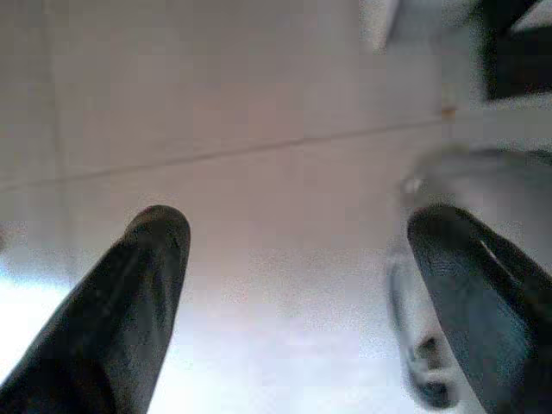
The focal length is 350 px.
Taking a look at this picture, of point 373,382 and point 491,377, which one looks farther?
point 373,382

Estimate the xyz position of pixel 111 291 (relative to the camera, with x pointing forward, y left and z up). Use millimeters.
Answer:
(61, 29, -15)

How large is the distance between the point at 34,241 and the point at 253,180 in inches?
15.12

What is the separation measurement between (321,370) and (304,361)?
1.01 inches

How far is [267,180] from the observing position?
0.473 meters

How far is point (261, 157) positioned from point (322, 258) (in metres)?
0.159

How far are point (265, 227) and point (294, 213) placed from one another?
45 mm

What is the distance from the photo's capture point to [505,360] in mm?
64

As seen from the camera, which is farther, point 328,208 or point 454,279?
point 328,208

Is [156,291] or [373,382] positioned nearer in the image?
[156,291]

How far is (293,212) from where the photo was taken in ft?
1.537

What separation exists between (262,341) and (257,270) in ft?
0.331

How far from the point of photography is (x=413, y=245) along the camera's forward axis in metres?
0.103

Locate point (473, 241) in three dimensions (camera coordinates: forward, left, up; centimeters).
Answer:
(7.6, -4.3, -0.8)

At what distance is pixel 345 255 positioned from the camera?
456 mm

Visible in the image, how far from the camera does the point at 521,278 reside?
0.211ft

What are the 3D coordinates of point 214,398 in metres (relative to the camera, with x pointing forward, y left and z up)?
(0.500, 0.093, -0.282)

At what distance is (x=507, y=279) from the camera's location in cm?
6.4

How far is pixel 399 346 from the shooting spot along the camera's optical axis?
43.5cm

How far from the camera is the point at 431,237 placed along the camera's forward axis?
0.091m

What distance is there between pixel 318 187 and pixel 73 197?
38.0 cm
